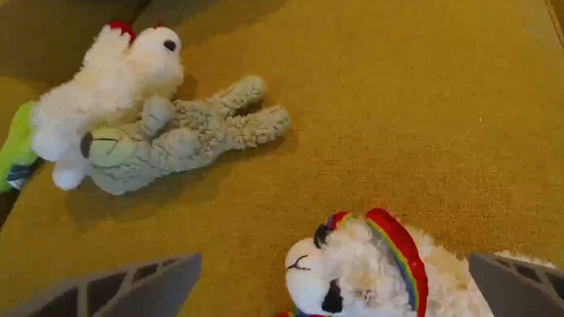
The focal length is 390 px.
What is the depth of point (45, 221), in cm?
28.9
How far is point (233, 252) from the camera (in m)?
0.260
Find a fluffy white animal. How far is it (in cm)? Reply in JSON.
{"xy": [126, 69], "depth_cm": 31.1}
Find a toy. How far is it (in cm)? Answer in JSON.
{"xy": [130, 155], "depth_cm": 26.6}
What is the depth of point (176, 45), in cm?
34.5
